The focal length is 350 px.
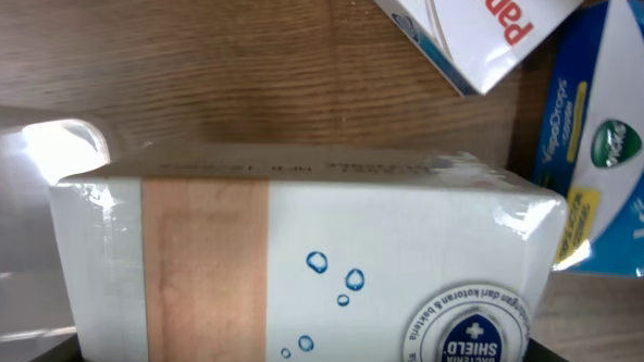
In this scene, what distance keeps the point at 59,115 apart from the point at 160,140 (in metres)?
0.050

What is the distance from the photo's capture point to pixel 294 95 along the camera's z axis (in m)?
0.164

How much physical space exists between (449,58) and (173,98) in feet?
0.404

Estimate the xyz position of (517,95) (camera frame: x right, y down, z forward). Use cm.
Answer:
(9.2, -4.1, 16.8)

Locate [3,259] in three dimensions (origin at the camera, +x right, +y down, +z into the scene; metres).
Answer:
(-0.163, 0.040, 0.173)

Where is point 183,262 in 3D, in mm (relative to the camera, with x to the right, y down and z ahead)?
(-21, 13, 54)

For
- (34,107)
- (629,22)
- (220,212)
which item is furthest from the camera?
(34,107)

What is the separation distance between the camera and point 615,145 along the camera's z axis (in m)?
0.144

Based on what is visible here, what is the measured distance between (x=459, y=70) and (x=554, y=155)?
0.201 ft

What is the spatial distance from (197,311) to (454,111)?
5.89 inches

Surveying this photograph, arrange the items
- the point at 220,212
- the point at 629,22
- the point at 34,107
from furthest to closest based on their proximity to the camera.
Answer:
the point at 34,107 > the point at 629,22 > the point at 220,212

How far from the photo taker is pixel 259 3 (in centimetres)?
15.7

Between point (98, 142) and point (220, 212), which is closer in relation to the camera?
point (220, 212)

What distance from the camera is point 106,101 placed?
16.2 cm

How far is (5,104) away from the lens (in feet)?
0.526

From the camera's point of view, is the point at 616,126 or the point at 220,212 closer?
the point at 220,212

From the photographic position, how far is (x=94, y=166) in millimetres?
167

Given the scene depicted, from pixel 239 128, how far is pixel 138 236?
0.119 meters

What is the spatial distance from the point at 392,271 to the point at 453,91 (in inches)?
5.31

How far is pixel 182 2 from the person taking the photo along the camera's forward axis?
0.512 feet

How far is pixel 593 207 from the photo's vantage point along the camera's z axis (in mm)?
150

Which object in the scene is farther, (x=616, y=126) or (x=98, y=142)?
(x=98, y=142)

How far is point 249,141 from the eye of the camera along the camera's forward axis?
0.167m
